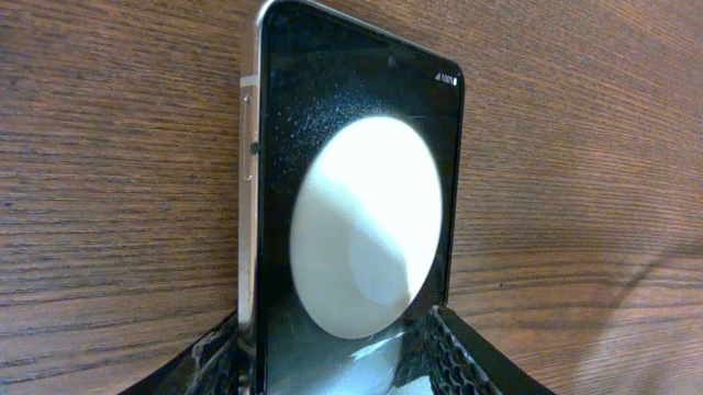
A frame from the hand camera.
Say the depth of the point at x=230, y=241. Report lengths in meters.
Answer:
0.09
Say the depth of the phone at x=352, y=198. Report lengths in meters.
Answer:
0.09
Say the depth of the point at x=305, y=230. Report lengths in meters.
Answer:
0.08
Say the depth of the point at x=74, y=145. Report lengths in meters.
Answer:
0.08
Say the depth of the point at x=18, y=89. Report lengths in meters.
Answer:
0.07
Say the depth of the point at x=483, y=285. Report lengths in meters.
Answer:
0.14
